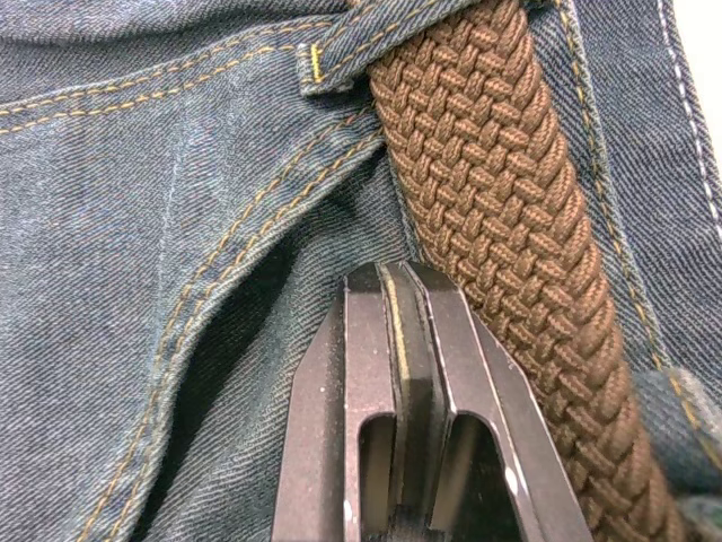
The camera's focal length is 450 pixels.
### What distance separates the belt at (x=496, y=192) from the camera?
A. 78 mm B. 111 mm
A

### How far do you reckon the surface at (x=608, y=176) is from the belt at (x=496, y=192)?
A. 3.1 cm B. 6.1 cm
A

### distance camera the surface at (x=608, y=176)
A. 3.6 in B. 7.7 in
A

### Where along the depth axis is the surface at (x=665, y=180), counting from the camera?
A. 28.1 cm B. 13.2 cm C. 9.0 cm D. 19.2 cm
C

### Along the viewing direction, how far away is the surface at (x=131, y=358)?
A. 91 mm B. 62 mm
A

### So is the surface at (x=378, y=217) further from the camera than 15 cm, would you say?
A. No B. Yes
A

